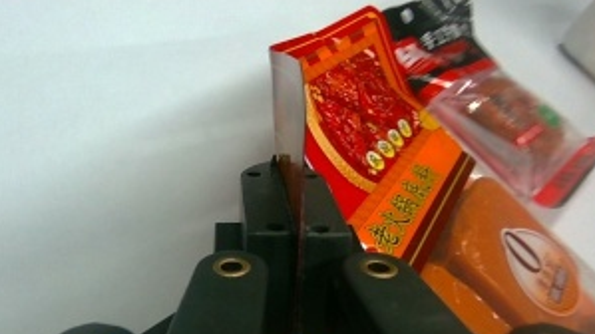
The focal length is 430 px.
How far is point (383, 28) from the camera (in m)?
0.197
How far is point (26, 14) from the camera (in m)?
0.188
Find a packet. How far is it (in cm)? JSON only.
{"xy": [512, 132], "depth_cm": 23.3}
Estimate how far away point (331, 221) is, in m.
0.091
